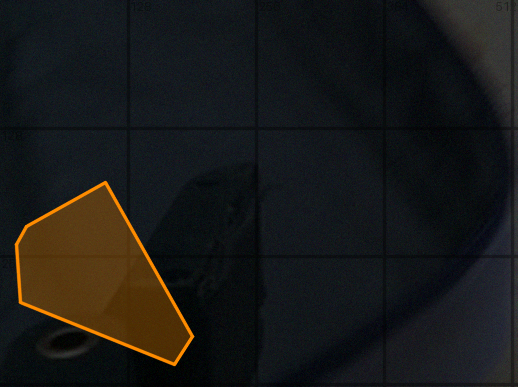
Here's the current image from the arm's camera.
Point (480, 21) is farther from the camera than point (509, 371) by 2.9 inches.
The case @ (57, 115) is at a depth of 9.2 inches.
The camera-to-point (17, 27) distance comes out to 10.2 inches.
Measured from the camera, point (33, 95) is 9.4 inches away.
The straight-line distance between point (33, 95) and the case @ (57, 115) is 0.5 inches.
